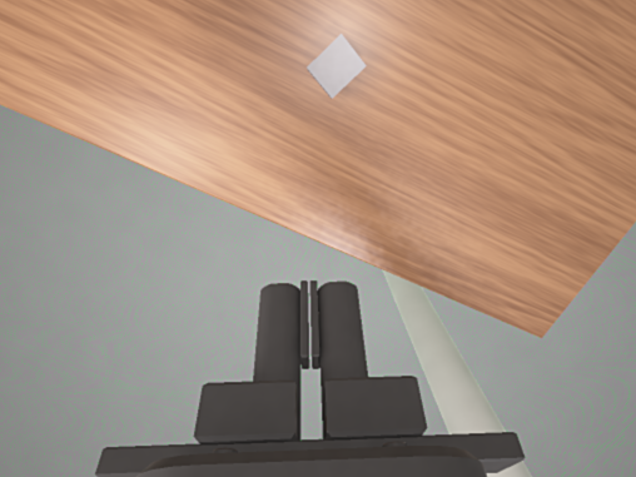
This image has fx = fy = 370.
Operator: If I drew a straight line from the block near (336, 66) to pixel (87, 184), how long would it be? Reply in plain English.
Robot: Roughly 3.9 ft.
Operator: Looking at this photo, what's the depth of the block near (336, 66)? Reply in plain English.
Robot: Approximately 0.9 ft.
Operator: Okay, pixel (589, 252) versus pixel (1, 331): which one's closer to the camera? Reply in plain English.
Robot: Pixel (589, 252) is closer.
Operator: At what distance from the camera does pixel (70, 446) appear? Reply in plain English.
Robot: Approximately 5.2 ft.
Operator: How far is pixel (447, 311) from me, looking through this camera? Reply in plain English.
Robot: I'd estimate 4.5 ft.
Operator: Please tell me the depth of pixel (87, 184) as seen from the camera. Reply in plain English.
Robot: Depth: 3.9 ft.
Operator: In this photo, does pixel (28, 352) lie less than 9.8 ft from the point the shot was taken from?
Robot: yes
